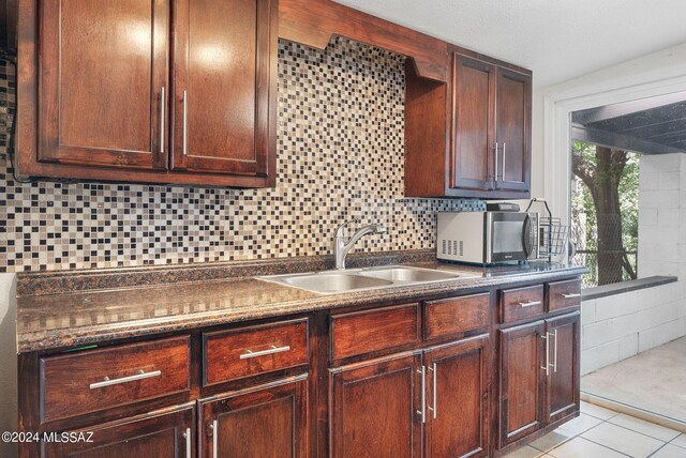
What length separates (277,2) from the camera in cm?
180

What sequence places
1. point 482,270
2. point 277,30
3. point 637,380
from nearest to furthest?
point 277,30 → point 482,270 → point 637,380

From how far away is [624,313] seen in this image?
321cm

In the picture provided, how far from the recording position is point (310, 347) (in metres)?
1.54

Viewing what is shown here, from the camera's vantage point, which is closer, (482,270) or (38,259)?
(38,259)

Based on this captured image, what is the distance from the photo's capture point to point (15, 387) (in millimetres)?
1628

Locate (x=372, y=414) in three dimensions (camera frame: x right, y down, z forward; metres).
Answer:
(0.11, 0.70, 1.71)

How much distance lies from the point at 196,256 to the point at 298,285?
47 cm

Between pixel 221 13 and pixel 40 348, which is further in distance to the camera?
pixel 221 13

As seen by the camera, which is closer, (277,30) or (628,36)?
(277,30)

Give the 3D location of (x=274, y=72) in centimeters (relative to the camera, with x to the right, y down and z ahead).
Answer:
(-27, -62, 179)

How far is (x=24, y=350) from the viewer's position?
1049mm

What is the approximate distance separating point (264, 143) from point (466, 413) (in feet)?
4.83

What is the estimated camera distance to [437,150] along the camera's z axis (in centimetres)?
251

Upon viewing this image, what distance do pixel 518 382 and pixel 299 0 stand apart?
2.07m

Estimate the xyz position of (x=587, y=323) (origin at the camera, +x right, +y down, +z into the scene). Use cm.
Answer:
(171, 66, 317)

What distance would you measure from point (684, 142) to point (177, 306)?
3.10m

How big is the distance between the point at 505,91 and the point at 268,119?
5.44ft

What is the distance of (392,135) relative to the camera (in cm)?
265

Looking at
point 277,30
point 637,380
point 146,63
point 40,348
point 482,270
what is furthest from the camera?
point 637,380

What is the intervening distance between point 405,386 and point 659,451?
163 centimetres

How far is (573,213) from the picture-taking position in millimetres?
3312

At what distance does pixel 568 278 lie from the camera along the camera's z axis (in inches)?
99.8
